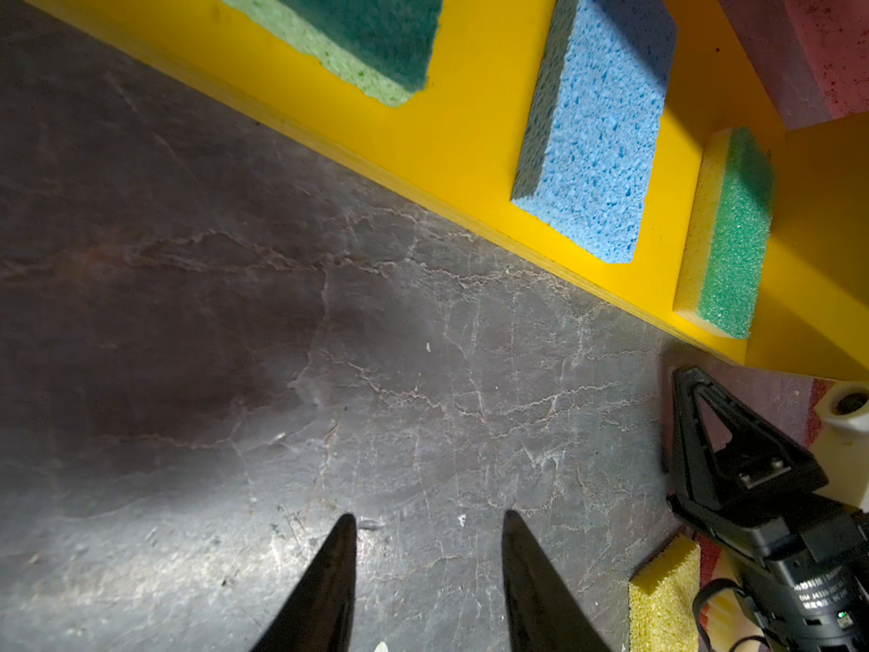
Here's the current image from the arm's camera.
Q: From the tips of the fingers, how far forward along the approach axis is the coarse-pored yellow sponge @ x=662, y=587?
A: about 90 mm
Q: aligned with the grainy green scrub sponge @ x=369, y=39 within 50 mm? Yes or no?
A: no
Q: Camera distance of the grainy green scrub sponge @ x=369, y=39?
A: about 99 mm
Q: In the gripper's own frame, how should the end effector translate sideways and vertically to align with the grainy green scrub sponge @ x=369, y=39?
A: left: 15 mm, up: 107 mm
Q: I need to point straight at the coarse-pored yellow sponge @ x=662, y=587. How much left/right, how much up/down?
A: right: 167 mm, down: 184 mm
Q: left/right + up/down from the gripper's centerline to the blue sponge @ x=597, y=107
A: right: 75 mm, up: 95 mm
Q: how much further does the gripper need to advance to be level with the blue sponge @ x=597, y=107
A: about 120 mm
